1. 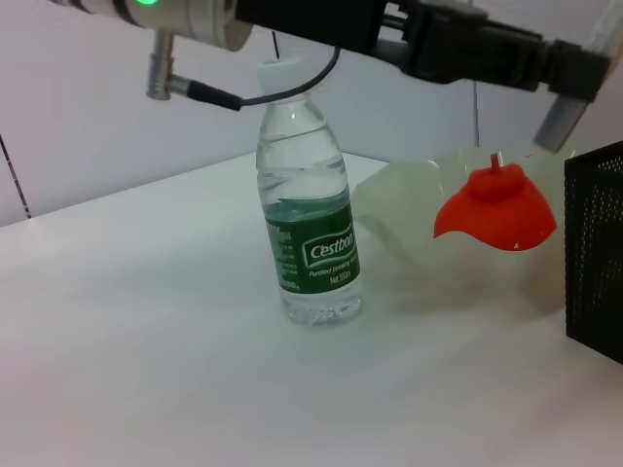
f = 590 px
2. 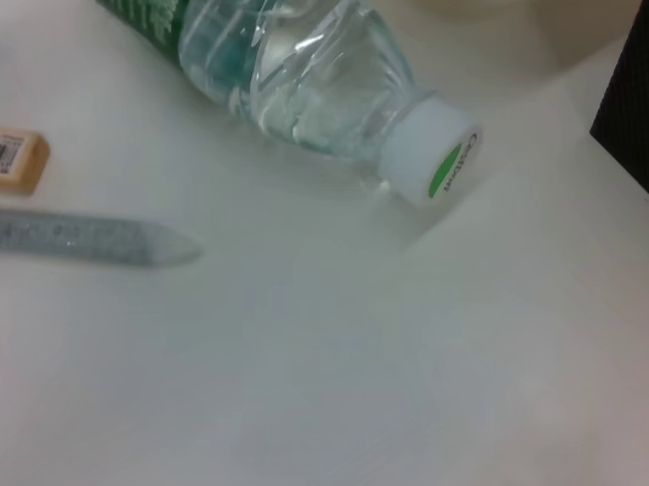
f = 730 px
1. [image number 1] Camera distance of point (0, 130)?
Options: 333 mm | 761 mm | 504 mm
761 mm
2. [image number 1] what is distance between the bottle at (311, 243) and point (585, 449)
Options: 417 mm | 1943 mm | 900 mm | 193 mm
193 mm
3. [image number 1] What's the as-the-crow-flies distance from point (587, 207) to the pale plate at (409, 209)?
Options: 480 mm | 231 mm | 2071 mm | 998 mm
231 mm
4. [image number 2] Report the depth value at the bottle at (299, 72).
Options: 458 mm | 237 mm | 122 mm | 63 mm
237 mm
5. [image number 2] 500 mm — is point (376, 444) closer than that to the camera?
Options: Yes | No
Yes
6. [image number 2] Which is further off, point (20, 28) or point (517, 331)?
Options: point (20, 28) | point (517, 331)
point (20, 28)
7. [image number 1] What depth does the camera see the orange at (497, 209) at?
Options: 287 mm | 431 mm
431 mm
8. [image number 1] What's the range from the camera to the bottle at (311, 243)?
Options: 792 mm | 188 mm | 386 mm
386 mm
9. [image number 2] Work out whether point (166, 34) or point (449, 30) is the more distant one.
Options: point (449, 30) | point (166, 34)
point (449, 30)
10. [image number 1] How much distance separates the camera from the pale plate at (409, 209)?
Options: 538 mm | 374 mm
538 mm
